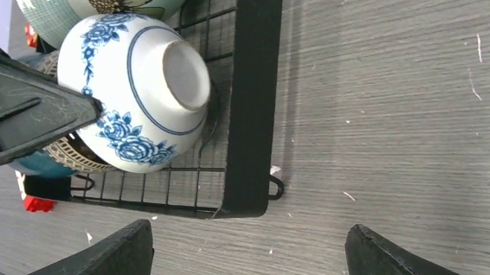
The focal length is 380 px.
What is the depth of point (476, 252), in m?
0.20
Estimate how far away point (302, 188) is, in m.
0.27
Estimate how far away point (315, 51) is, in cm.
27.3
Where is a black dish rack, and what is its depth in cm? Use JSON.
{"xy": [223, 25], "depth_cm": 32.9}
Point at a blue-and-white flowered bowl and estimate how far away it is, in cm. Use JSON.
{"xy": [129, 62], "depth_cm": 22.3}
